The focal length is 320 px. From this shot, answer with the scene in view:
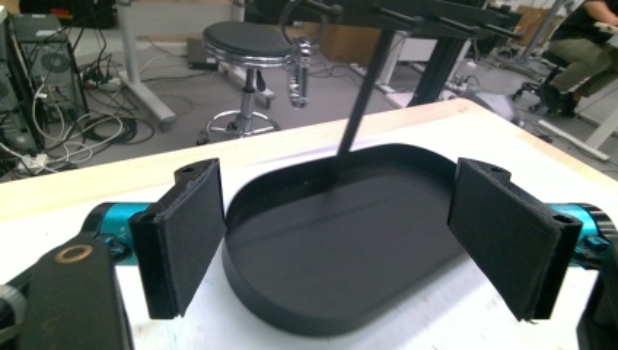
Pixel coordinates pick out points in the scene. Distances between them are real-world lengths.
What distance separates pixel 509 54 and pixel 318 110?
2999 millimetres

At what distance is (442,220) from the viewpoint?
344mm

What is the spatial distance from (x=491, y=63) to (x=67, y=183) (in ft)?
13.359

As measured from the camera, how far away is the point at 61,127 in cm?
128.7

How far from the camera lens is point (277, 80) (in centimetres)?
205.6

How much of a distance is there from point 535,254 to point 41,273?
0.099 meters

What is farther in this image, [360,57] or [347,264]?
[360,57]

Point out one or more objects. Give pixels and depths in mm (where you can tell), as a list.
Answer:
- clip (299,61)
- tray (292,314): 202 mm

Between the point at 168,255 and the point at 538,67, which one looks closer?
the point at 168,255

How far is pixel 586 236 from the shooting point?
7.4cm

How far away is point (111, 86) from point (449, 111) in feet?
5.347

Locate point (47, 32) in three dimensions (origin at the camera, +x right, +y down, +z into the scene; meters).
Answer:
(-0.986, -0.536, 1.182)

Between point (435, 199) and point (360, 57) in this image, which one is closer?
point (435, 199)

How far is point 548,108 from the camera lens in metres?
2.589

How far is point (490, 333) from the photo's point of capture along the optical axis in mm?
251

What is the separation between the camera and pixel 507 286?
77 millimetres

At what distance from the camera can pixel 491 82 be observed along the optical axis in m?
2.988

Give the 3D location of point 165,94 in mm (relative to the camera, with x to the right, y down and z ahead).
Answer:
(-761, -428, 1667)
